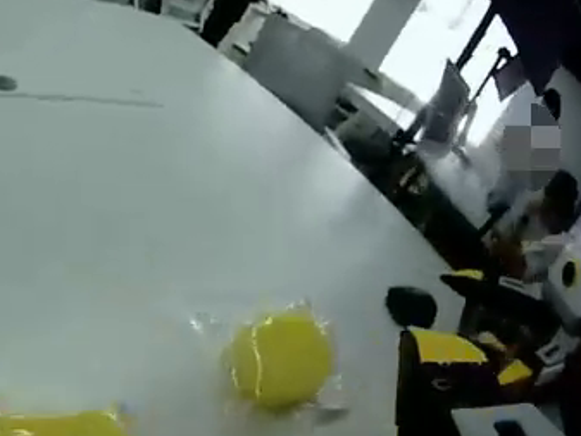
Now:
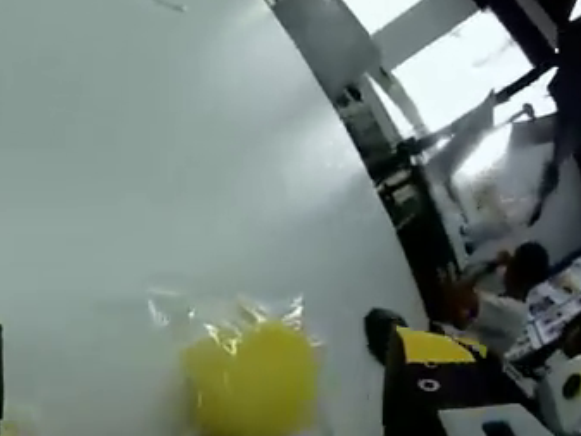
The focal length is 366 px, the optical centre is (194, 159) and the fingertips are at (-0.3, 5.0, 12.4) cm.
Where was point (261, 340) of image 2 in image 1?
[273, 329]
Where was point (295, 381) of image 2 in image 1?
[313, 353]
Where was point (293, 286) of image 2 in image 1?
[310, 286]
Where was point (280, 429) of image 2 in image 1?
[309, 390]
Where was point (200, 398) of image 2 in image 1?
[236, 379]
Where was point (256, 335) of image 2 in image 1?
[268, 326]
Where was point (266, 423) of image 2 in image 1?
[296, 387]
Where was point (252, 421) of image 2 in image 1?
[284, 388]
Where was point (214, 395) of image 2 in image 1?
[247, 374]
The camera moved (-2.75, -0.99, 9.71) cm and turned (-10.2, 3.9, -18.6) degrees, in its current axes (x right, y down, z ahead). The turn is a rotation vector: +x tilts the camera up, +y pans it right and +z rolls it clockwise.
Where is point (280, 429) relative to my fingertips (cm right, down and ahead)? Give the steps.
Match in image 1: (309, 390)
Lens distortion: too large to triangulate
Estimated depth: about 15.0 cm
Right of the camera: about 4.5 cm
Down from the camera: about 14.2 cm
From the fingertips = (right, down, depth) - fingertips = (4.5, 14.2, 15.0) - (-0.3, 5.0, 12.4) = (4.8, 9.2, 2.6) cm
Between the fingers? no
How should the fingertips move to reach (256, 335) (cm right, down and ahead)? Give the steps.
Match in image 1: (268, 326)
Lens distortion: large, but it mostly cancels out here
With the camera's turn undone = (268, 326) rotated by (10.2, -3.9, 18.6) degrees = (196, 262)
Parallax in y = 262 - 335 = -73 px
Pixels from centre = 262 - 159 = 103 px
Depth = (focal length * move down - pixels from centre * move ahead) / parallax = (366 * (-0.99) - 103 * 9.71) / (-73) = (-362.34 - 1000.13) / (-73) = -1362.47 / (-73) = 18.7 cm
Right of the camera: about 3.4 cm
Down from the camera: about 9.9 cm
From the fingertips = (right, down, depth) - fingertips = (3.4, 9.9, 18.7) - (-0.3, 5.0, 12.4) = (3.7, 4.9, 6.3) cm
Between the fingers? no
